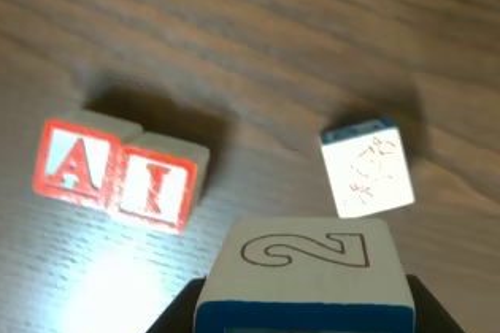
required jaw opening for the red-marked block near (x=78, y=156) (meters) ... 0.03
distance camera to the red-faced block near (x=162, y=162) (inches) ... 8
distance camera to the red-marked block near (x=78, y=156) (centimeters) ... 19
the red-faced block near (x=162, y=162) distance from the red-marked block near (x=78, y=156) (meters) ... 0.03
